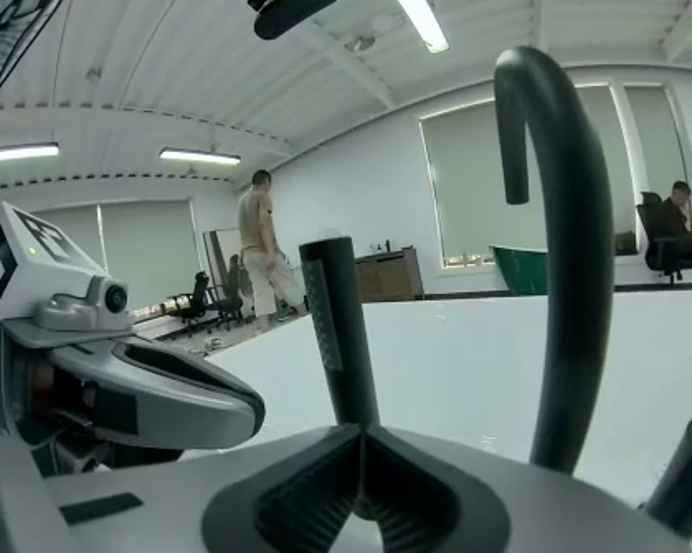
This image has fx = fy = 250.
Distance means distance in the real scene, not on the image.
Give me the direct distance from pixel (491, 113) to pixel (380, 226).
It's about 2.2 m.
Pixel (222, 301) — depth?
The camera is 3.8 m from pixel (222, 301).
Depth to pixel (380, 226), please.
Close to 3.6 m.
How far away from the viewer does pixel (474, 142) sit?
Close to 2.8 m.
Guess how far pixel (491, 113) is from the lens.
I'd estimate 2.6 m.
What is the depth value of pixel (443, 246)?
I'd estimate 3.3 m.
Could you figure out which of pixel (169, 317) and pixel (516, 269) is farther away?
Pixel (169, 317) sits farther back.
